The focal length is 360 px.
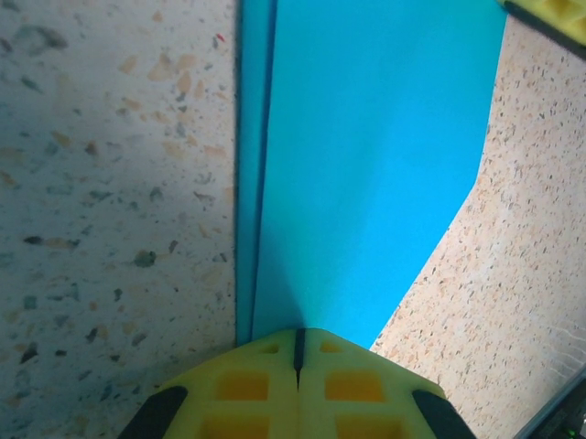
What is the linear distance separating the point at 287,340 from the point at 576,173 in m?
0.191

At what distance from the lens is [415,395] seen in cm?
6.1

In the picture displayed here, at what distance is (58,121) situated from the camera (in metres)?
0.052

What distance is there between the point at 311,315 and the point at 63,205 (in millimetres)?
62

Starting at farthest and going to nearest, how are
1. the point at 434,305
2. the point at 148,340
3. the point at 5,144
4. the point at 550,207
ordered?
the point at 550,207 → the point at 434,305 → the point at 148,340 → the point at 5,144

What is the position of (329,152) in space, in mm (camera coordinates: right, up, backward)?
(8, 16, -83)

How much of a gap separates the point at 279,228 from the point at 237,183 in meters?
0.015

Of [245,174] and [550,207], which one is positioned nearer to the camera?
[245,174]

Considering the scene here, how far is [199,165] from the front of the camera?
0.066 meters

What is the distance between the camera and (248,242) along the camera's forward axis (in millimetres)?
77

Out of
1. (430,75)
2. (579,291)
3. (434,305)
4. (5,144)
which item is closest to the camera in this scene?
(5,144)

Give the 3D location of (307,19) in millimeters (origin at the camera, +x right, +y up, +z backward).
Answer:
(3, 40, -71)

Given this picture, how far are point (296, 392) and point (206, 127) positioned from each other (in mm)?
50

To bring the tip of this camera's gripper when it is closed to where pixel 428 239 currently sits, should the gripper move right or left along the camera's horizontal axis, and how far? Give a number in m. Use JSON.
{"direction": "right", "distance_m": 0.043}

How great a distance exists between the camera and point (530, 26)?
0.396 ft

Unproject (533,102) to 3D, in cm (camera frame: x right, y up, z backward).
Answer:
(9.4, 4.5, -13.7)

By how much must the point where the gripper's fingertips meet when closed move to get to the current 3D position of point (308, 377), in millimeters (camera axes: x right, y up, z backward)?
(2, 5, 27)

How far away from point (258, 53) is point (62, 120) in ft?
0.116

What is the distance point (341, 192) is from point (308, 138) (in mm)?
17

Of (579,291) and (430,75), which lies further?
(579,291)

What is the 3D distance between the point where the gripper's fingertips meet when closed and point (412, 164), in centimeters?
6.1

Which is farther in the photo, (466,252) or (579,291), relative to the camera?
(579,291)

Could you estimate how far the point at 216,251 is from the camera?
7.3 centimetres

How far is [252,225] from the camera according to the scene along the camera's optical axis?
76 mm

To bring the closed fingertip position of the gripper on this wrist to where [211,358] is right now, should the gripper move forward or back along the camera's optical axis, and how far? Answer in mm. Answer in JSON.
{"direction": "back", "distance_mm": 20}

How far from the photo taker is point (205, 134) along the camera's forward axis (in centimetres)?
6.5

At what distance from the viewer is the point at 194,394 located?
0.061 metres
